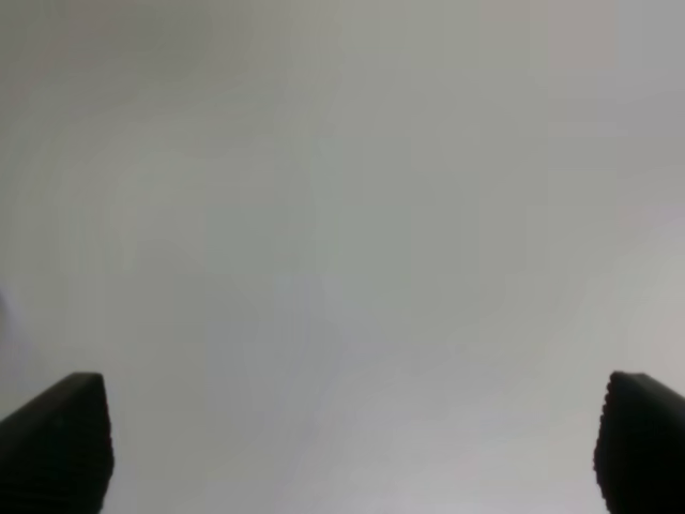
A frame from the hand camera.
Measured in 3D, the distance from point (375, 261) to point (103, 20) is 223 mm.
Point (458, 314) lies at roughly 421 mm from the camera.
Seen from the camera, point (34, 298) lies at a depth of 395 mm.
